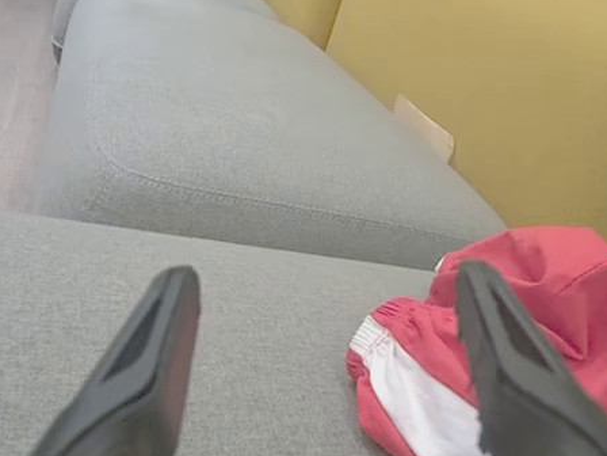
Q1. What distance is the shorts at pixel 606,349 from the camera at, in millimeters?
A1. Approximately 363 mm

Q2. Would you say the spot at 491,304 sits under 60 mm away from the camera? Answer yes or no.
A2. No

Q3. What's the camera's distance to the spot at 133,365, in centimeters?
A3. Approximately 9 cm

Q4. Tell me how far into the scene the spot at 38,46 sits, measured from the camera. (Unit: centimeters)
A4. Approximately 203 cm

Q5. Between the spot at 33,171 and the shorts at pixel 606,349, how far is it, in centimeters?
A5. Approximately 118 cm

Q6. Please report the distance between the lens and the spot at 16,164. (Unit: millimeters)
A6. Approximately 1299 mm

